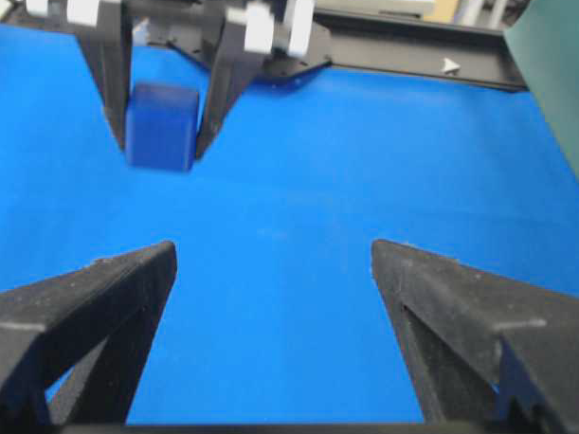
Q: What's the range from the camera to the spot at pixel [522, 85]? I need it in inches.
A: 31.1 inches
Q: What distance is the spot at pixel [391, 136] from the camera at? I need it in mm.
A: 668 millimetres
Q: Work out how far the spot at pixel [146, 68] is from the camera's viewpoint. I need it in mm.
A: 697 millimetres
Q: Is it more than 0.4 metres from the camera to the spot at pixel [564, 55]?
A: Yes
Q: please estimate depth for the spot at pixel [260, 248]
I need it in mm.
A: 523 millimetres
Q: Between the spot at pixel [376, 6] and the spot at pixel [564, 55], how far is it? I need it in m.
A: 0.422 metres
